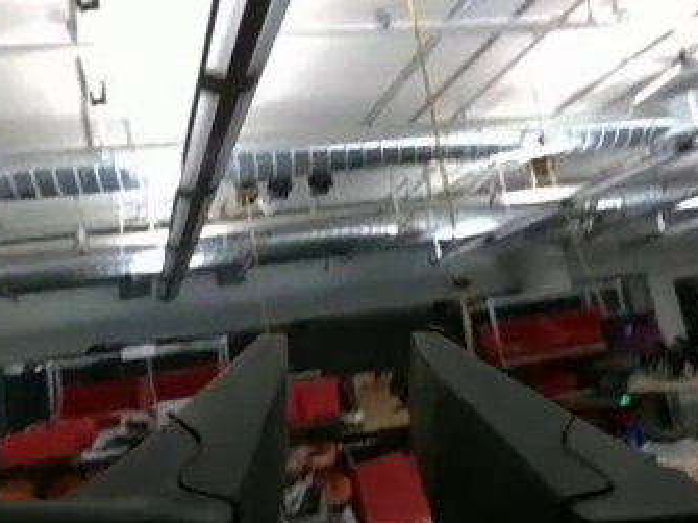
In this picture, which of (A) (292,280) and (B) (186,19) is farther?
(A) (292,280)

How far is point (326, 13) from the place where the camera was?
10.931ft

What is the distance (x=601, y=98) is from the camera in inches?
196.45

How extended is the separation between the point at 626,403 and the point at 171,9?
3.501 meters

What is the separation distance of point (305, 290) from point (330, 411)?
2.959 meters

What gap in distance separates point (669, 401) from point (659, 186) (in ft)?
7.225

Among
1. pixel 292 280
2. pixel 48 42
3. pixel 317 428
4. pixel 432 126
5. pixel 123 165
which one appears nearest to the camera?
pixel 317 428

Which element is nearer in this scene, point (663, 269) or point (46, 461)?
point (46, 461)

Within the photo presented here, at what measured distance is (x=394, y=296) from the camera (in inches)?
210.85

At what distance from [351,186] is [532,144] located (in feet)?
4.445

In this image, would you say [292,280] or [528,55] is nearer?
[528,55]

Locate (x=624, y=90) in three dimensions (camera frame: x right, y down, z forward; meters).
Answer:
(1.917, -1.207, 4.908)

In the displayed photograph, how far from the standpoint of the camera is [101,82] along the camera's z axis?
3.448m

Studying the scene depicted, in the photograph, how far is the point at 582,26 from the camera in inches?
145.69

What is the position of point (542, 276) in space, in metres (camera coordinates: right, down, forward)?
(1.535, 0.114, 5.591)

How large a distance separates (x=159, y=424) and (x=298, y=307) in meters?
3.086

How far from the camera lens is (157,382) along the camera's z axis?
443.4cm

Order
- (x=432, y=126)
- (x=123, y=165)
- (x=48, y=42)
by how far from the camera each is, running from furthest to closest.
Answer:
(x=432, y=126)
(x=123, y=165)
(x=48, y=42)

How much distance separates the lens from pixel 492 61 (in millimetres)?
4171

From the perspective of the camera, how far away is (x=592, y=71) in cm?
457.6

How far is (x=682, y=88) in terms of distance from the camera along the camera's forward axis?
5023mm

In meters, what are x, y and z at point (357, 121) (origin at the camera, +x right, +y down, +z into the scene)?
(0.043, -0.941, 4.540)

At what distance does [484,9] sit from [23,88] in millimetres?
2485
